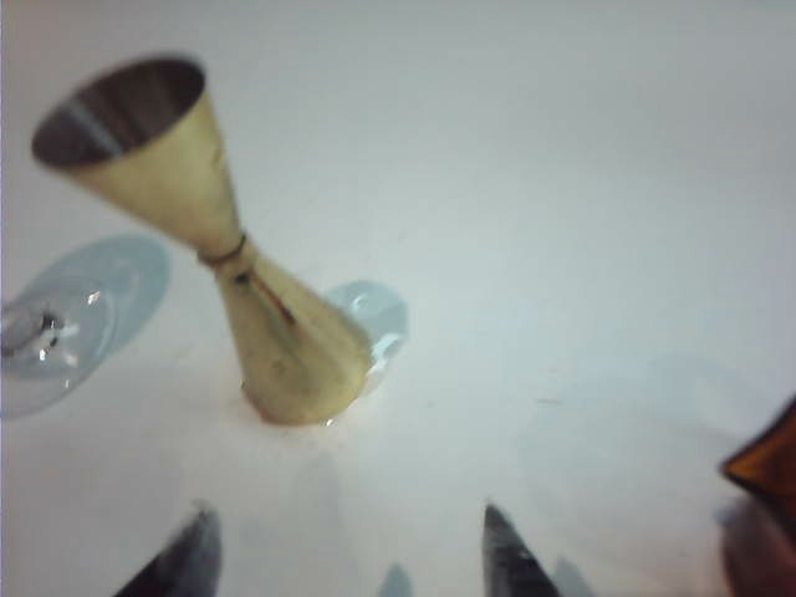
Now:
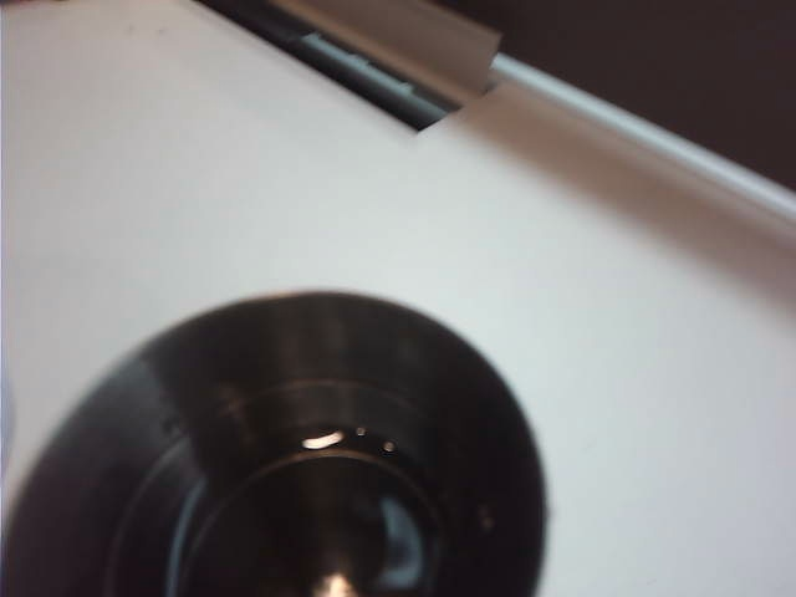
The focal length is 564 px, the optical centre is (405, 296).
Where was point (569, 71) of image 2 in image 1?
out of view
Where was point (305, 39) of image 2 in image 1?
out of view
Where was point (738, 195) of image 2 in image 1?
out of view
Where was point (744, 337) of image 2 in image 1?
out of view
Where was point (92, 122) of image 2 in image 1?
out of view
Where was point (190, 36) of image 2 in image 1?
out of view
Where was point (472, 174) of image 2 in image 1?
out of view
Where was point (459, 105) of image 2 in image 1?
out of view
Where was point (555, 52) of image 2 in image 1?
out of view
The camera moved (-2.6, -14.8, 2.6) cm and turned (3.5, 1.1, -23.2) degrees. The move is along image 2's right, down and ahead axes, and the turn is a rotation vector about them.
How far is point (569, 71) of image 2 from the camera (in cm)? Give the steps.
Match in image 1: out of view, so can't triangulate
Depth ≈ 50.1 cm
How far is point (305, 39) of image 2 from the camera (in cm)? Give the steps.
Match in image 1: out of view, so can't triangulate
Depth ≈ 57.5 cm
